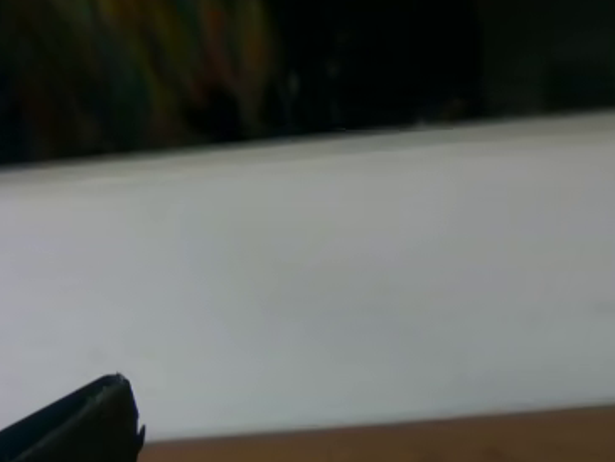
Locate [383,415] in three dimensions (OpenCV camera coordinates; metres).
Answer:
(0.107, 0.257, 0.762)

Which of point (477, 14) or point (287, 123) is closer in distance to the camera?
point (477, 14)

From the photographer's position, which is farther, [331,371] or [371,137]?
[331,371]

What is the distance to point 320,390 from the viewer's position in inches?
30.16

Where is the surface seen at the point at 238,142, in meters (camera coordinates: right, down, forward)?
(-0.082, -0.110, 0.694)

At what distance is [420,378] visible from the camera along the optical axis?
73.9 cm

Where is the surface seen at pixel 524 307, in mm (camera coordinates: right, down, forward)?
(287, 102, 690)

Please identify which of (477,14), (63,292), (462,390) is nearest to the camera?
(477,14)

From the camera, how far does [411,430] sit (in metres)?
0.712

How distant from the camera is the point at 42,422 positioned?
0.084 metres

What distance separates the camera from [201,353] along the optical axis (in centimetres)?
77.9

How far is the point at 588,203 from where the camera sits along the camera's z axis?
0.639 m

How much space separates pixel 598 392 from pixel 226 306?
20.48 inches

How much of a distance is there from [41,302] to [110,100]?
297mm

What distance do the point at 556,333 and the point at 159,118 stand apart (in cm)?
58.0

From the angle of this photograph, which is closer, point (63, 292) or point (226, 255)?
point (226, 255)

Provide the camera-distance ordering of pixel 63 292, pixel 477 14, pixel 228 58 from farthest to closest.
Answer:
pixel 63 292, pixel 228 58, pixel 477 14

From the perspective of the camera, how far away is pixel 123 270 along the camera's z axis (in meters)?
0.767

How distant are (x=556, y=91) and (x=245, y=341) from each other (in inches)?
20.23

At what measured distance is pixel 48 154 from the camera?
74.3cm

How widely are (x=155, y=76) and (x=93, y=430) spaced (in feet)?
2.146

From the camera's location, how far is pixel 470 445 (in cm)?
66.1

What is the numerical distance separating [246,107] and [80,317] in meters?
0.372
